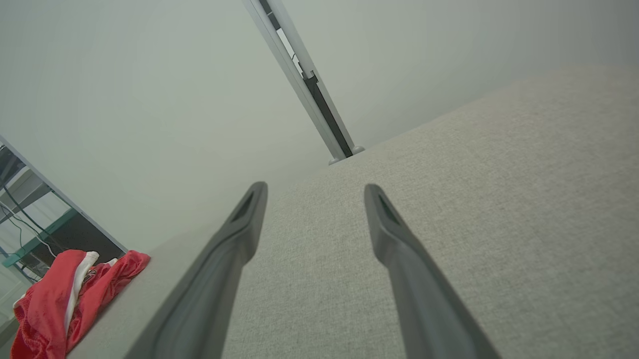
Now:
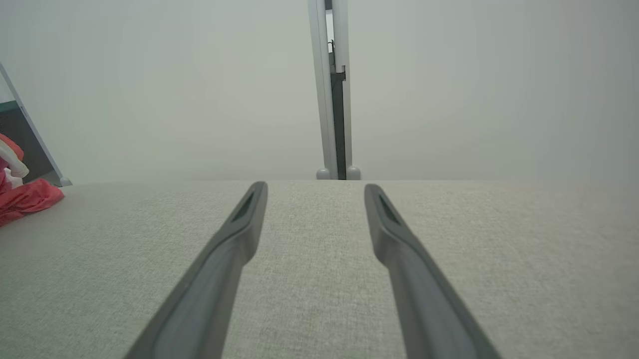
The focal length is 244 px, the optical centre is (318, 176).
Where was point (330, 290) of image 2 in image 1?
[351, 224]
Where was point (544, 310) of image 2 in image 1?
[490, 177]
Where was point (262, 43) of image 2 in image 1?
[242, 82]
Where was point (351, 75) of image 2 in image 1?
[321, 76]
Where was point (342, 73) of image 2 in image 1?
[313, 77]
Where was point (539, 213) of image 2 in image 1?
[489, 117]
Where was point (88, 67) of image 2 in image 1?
[120, 159]
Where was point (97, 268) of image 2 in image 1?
hidden
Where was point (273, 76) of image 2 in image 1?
[260, 103]
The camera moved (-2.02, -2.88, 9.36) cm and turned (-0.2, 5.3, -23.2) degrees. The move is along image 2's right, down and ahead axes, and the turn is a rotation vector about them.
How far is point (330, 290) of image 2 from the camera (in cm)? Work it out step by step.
In image 1: (351, 224)
Lens distortion: small
With the camera's turn undone = (351, 224) rotated by (0.2, -5.3, 23.2) degrees = (308, 228)
Disparity in y = 228 - 290 = -62 px
Pixels from centre = 228 - 176 = 52 px
Depth = (focal length * move down - pixels from centre * move ahead) / disparity = (244 * (-2.88) - 52 * 9.36) / (-62) = (-702.72 - 486.72) / (-62) = -1189.44 / (-62) = 19.2 cm
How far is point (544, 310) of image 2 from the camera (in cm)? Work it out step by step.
In image 1: (490, 177)
Lens distortion: too large to triangulate
Estimated depth ~ 15.6 cm
